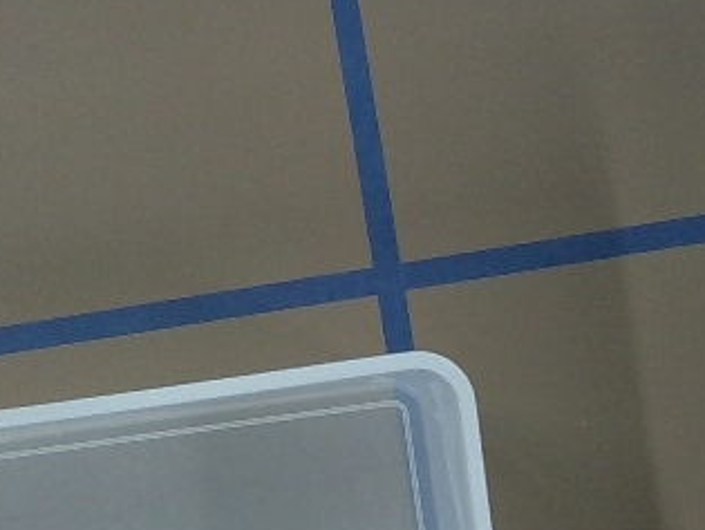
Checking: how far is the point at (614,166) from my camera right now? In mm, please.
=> 374 mm.
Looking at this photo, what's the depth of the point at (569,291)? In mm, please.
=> 371 mm.
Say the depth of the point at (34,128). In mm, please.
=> 381 mm.
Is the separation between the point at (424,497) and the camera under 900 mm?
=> Yes.
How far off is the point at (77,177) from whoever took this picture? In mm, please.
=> 379 mm.
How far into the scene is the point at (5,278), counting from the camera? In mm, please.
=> 377 mm.
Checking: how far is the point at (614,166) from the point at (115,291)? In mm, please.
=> 185 mm.
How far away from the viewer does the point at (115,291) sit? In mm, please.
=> 375 mm.
